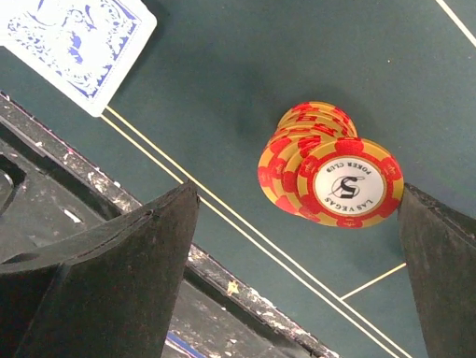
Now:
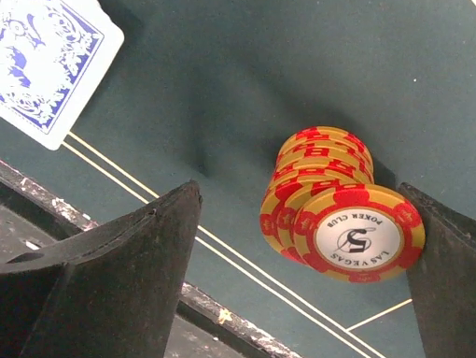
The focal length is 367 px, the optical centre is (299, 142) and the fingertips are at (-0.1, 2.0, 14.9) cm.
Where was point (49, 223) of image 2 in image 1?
[85, 194]
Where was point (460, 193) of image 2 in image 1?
[434, 163]
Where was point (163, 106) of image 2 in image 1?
[184, 83]
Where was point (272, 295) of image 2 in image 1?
[272, 261]
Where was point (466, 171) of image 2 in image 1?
[437, 143]
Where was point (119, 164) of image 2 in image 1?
[146, 136]
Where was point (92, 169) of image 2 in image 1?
[124, 140]
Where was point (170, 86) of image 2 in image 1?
[191, 65]
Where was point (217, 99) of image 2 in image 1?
[228, 77]
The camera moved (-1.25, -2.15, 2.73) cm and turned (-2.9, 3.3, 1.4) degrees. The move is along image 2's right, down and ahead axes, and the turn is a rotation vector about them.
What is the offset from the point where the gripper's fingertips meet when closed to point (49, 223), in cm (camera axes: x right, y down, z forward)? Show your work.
Same point in image 1: (85, 194)
Lens distortion: small
With the camera's turn undone = (85, 194) rotated by (2.9, -3.3, -1.4) degrees = (58, 182)
Disparity in y = 182 - 223 = -41 px
Pixels from centre = 182 - 142 = 40 px
Depth = (focal length × move down - pixels from centre × move ahead) / disparity = (367 × (-2.15) - 40 × 2.73) / (-41) = (-789.05 - 109.2) / (-41) = -898.25 / (-41) = 21.9 cm
Right of the camera ≈ -15.1 cm
Down from the camera ≈ 4.9 cm
Offset = (right, down, depth) - fingertips = (-15.1, 4.9, 21.9) - (-0.1, 2.0, 14.9) = (-15.0, 2.9, 7.0) cm
Would closing now pinch that exact spot? no
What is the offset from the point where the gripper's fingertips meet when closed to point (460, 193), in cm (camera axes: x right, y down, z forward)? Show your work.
Same point in image 1: (434, 163)
Lens distortion: small
With the camera's turn undone = (434, 163) rotated by (2.9, -3.3, -1.4) degrees = (411, 141)
Disparity in y = 141 - 193 = -52 px
Pixels from centre = 141 - 142 = -1 px
Depth = (focal length × move down - pixels from centre × move ahead) / disparity = (367 × (-2.15) - (-1) × 2.73) / (-52) = (-789.05 - (-2.73)) / (-52) = -786.32 / (-52) = 15.1 cm
Right of the camera = (x - centre x) × depth / focal length = (460 - 299) × 15.1 / 367 = 6.6 cm
Down from the camera = (y - centre y) × depth / focal length = (193 - 142) × 15.1 / 367 = 2.1 cm
Offset = (right, down, depth) - fingertips = (6.6, 2.1, 15.1) - (-0.1, 2.0, 14.9) = (6.7, 0.1, 0.2) cm
Would closing now pinch that exact spot? no
